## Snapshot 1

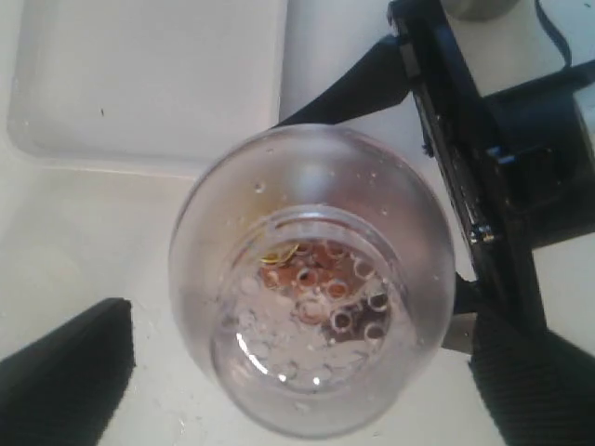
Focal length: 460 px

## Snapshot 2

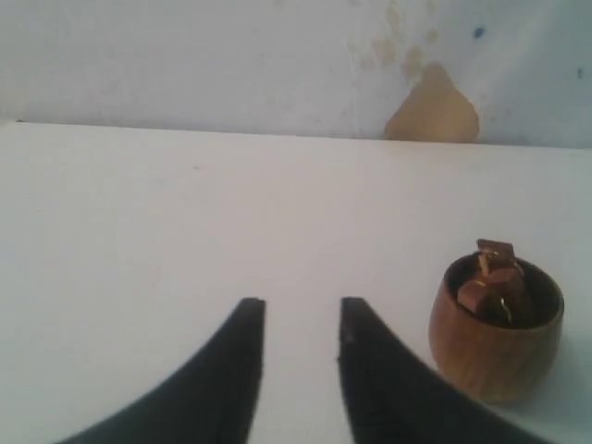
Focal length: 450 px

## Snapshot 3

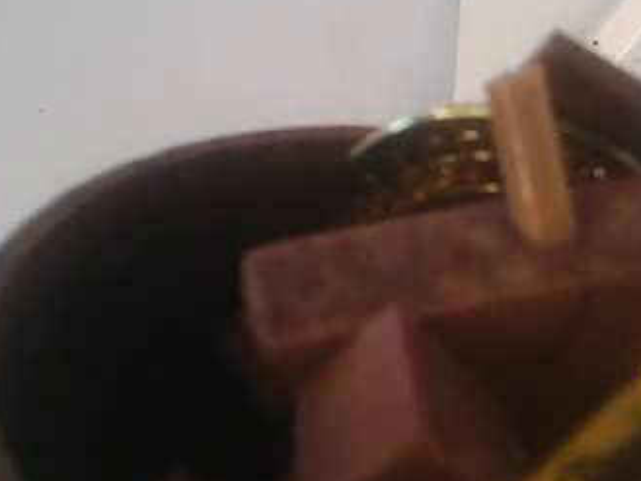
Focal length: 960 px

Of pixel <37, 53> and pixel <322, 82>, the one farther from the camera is pixel <322, 82>.
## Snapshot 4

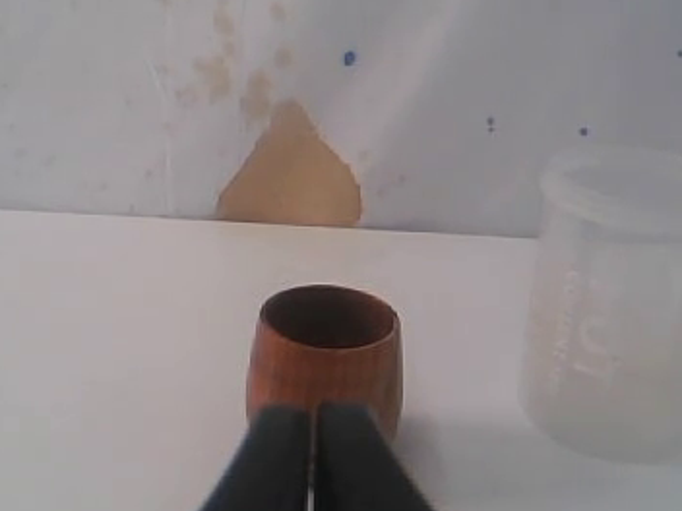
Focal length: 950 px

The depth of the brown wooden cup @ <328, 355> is 420 mm.
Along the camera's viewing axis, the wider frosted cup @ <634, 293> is 461 mm out.
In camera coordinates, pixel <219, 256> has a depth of 698 mm.
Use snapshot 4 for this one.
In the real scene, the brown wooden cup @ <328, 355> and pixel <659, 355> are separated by 168 mm, point to point.
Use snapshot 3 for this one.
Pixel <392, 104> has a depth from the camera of 529 mm.
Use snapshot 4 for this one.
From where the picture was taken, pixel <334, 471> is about 98 mm away.
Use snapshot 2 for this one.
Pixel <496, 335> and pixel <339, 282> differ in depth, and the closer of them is pixel <496, 335>.
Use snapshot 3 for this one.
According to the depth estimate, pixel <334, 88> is 511 mm from the camera.
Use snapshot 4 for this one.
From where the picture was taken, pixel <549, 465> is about 492 mm away.
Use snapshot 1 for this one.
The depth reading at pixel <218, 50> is 314 mm.
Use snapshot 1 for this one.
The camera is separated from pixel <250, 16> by 314 mm.
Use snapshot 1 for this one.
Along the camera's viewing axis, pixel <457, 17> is 301 mm out.
